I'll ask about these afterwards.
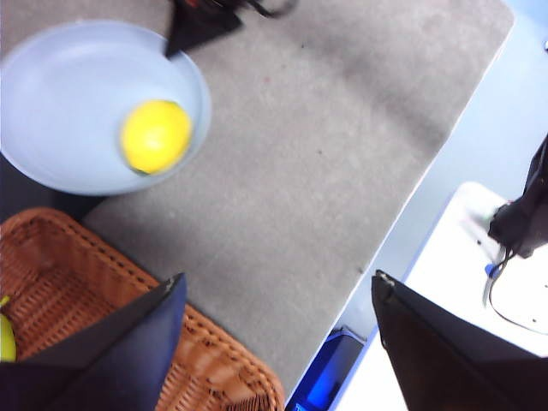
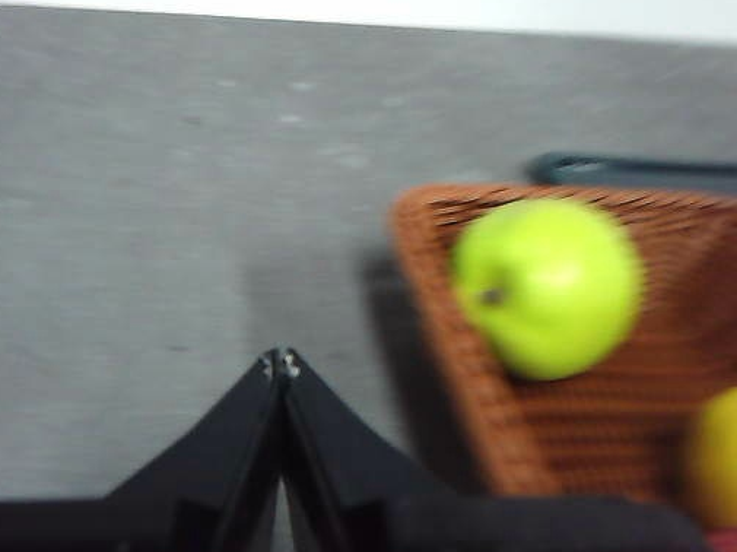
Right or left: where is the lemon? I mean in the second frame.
right
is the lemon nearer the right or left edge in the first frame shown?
left
